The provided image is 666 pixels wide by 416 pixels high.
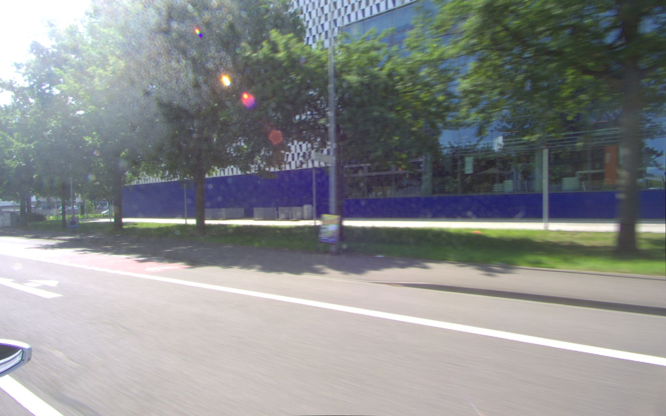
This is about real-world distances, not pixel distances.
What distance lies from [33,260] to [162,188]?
3844 centimetres

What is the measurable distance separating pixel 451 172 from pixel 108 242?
3089 centimetres

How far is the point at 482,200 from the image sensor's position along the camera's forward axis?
989 inches

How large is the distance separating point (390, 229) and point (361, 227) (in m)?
2.29

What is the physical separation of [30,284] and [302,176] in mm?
27149

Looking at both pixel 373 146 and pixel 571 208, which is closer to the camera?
pixel 373 146

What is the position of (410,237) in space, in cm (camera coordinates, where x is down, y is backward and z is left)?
(107, -1657, -374)

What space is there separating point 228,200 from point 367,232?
25.8m

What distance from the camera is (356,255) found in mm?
10635

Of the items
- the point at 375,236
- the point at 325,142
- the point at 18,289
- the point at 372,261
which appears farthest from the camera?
the point at 325,142

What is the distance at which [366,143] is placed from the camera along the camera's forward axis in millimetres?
12058

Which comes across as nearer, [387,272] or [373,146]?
[387,272]

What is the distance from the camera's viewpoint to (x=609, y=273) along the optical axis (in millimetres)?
7346

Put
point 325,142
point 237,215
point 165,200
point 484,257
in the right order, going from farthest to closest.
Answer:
point 165,200, point 237,215, point 325,142, point 484,257

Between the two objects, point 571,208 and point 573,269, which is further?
point 571,208

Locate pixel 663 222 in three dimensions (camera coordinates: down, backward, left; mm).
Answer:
(444, -19699, -19088)

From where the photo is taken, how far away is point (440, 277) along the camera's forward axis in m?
7.38

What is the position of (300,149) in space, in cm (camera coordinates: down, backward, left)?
(-619, -3402, 329)

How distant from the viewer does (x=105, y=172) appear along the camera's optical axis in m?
26.3

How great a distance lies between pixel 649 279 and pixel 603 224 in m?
16.1

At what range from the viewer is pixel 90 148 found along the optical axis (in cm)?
2388

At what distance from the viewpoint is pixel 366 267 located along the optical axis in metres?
9.05

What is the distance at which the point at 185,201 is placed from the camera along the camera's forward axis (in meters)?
44.5
